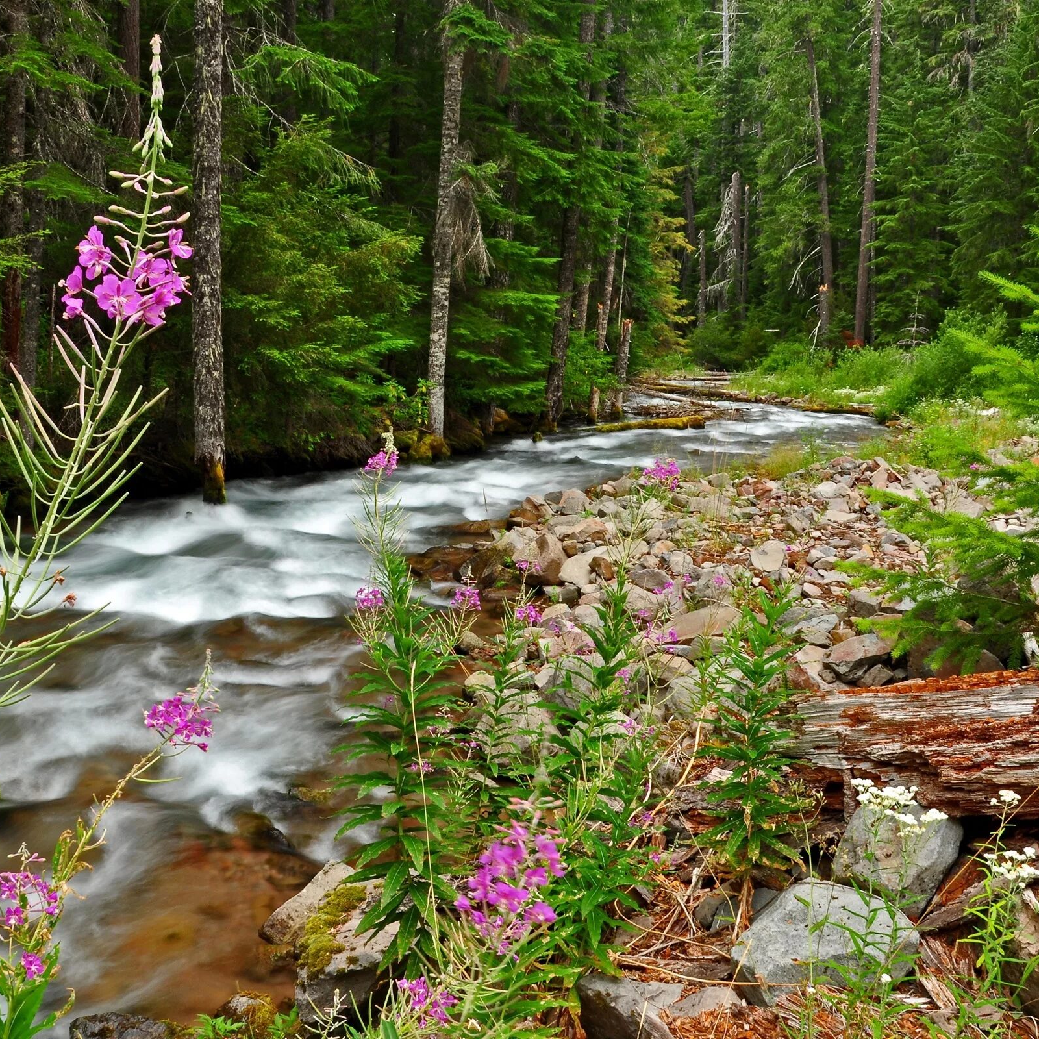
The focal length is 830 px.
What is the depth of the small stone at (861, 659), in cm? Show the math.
Edges: (836, 675), (885, 640)
Actual size ≈ 34.6 cm
Size in pixels = √((885 − 836)² + (675 − 640)²) = 60 px
Distance = focal length × actual size / size in pixels = 830 × 34.6 / 60 = 478.6 cm
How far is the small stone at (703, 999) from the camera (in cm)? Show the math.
Edges: (664, 1012), (736, 993)
Actual size ≈ 22.8 cm
Size in pixels = √((736 − 664)² + (1012 − 993)²) = 74 px
Distance = focal length × actual size / size in pixels = 830 × 22.8 / 74 = 255.7 cm
